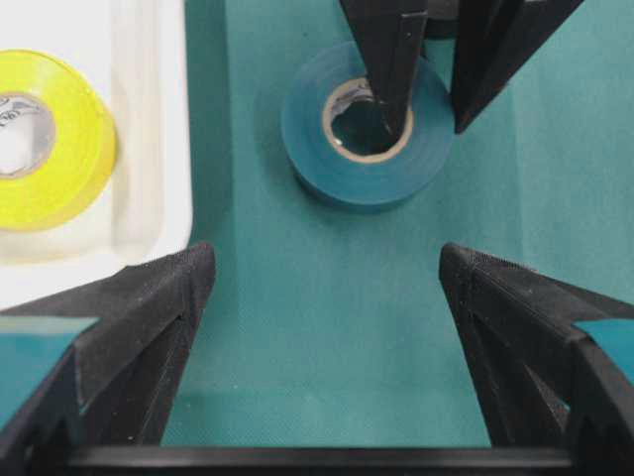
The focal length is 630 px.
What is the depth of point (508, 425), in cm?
12.2
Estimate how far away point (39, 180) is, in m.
0.254
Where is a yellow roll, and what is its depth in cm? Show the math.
Position in the image: (41, 197)
Edge pixels: (57, 59), (57, 224)
Size in the image = 224 - 59 = 165 px
Real size ~ 6.8 cm
Depth = focal length * real size / size in the image = 630 * 6.8 / 165 = 26.0 cm
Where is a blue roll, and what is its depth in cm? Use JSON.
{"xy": [358, 185], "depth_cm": 24.5}
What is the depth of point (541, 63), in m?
0.280
